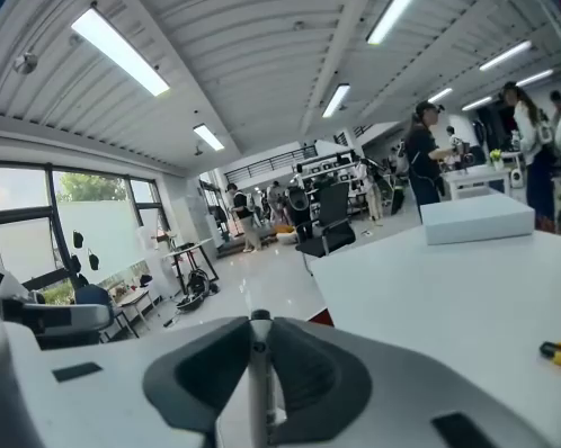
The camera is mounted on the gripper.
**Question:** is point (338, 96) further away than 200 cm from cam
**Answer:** yes

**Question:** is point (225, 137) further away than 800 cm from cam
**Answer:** no

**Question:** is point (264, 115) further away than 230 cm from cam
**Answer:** yes

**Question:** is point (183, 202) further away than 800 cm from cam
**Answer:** no

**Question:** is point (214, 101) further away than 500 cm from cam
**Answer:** no

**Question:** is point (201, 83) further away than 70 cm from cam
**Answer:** yes

